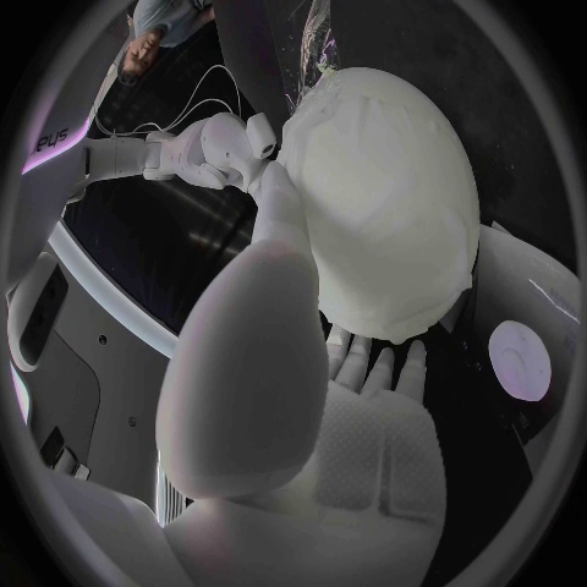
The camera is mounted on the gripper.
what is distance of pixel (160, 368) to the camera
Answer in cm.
Somewhere near 126.2 cm.

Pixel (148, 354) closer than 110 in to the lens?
Yes

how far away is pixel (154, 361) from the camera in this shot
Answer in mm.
I'd estimate 1214 mm.

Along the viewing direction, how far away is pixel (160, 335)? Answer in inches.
Approximately 52.7 in.

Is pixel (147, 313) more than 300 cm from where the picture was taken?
No

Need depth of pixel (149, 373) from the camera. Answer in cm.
The camera is 112.0 cm from pixel (149, 373).

